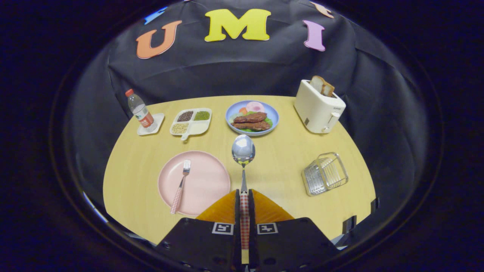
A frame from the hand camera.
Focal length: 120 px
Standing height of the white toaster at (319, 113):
17.6 cm
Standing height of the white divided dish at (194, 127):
2.0 cm
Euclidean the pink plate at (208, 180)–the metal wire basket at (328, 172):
37.5 cm
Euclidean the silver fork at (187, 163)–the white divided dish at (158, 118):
33.5 cm
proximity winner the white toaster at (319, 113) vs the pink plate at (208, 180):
The pink plate
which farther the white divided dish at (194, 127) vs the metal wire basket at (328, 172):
The white divided dish
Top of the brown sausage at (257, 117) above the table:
4.4 cm
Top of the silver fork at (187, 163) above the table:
5.2 cm
